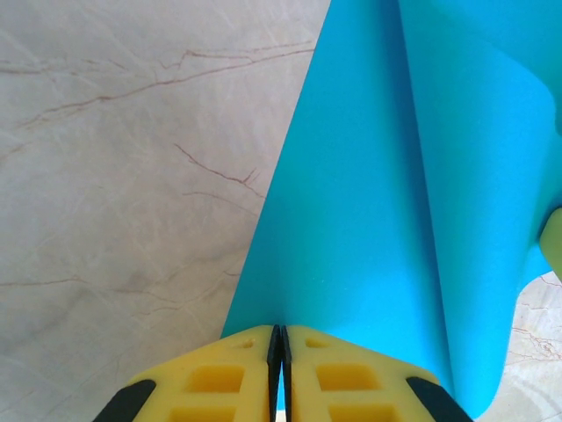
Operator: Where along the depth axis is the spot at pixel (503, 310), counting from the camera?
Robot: ~13.0 cm
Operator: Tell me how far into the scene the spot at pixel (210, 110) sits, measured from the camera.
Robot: ~6.8 cm
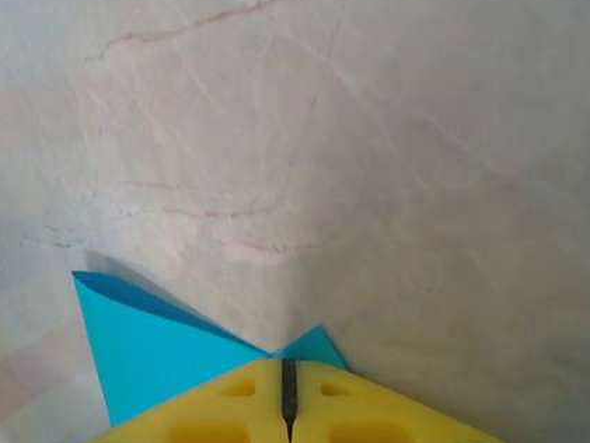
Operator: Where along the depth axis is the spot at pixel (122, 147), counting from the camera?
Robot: ~10.6 cm
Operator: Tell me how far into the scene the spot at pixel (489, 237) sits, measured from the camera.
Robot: ~6.4 cm
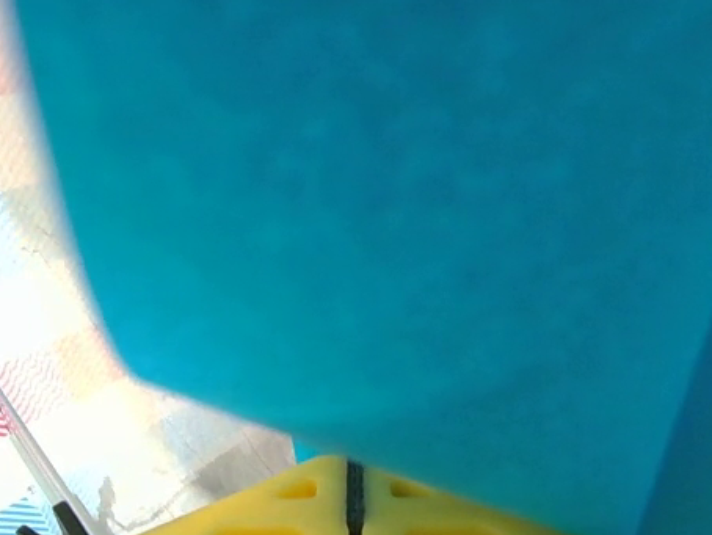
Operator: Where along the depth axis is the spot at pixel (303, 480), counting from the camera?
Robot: ~8.1 cm
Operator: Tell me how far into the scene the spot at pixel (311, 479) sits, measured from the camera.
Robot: ~8.2 cm
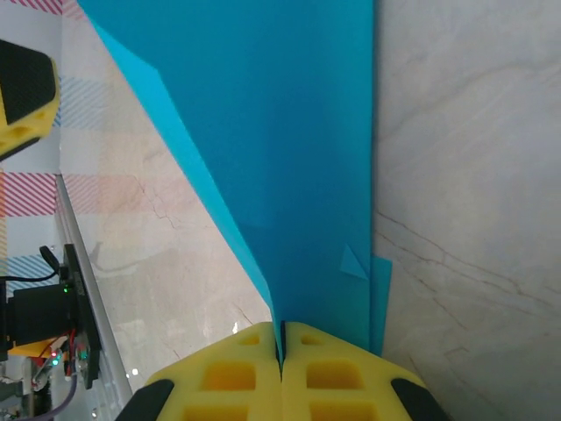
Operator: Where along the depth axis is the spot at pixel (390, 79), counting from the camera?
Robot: ~7.4 cm
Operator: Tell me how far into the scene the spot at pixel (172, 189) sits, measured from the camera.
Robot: ~17.6 cm
